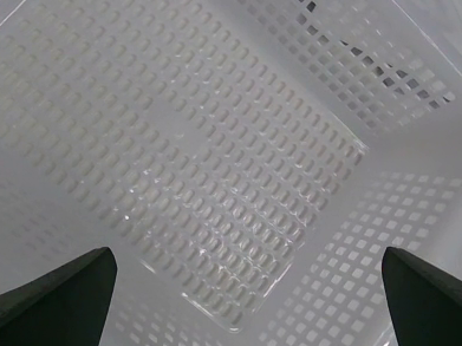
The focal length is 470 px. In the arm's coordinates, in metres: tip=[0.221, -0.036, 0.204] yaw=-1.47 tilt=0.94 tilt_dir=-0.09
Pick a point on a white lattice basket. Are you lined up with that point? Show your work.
White lattice basket: pixel (208, 96)
Going straight down, the gripper lands at: (185, 236)
Offset right in the picture ≈ 0.016 m
Offset up in the picture ≈ 0.103 m
Picture right, in the arm's axes = (cos(yaw), sin(yaw)) = (cos(-1.47), sin(-1.47)) = (0.101, -0.995)
Picture up, in the arm's axes = (-sin(yaw), cos(yaw)) = (0.995, 0.101)
Move = offset right · picture right + offset up · picture up = 0.016 · (0.101, -0.995) + 0.103 · (0.995, 0.101) = (0.104, -0.006) m
Target = tip + move = (0.221, -0.036) + (0.104, -0.006) = (0.325, -0.042) m
Length of the move = √(0.104² + (-0.006)²) = 0.104 m
Lined up (within 0.02 m)? 0.104 ≥ 0.02, so no
